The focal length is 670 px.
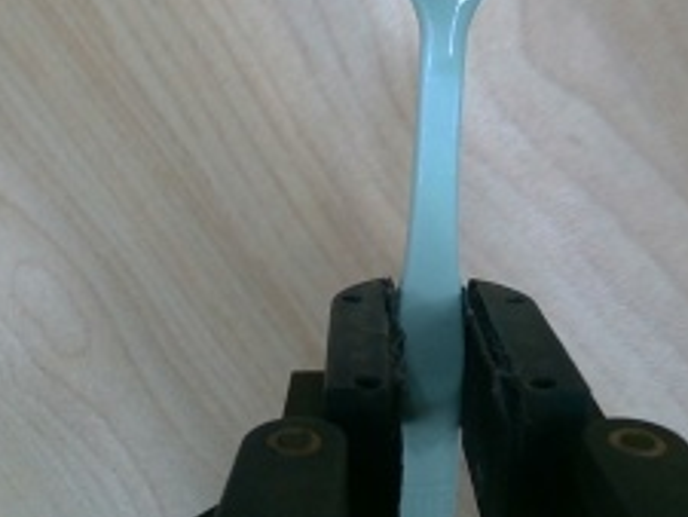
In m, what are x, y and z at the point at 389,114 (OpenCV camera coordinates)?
(0.010, -0.031, 0.145)

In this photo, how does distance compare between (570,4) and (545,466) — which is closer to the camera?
(545,466)

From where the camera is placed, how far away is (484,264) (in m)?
0.144

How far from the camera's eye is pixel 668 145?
0.458 ft

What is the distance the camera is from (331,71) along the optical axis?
145 mm

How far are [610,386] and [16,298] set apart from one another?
134mm

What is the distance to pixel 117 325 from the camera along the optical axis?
151mm

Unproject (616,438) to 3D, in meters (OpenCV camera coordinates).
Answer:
(0.029, 0.019, 0.069)

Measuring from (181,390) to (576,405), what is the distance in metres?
0.100

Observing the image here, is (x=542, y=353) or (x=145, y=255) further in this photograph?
(x=145, y=255)

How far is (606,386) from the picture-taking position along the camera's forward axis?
0.142 m

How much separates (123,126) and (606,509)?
12.6 cm

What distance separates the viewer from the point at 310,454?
6.8 centimetres

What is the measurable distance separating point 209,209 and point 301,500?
0.097 meters

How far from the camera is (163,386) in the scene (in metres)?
0.151

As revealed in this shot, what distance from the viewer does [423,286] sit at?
0.094 metres

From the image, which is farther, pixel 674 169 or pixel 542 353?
pixel 674 169
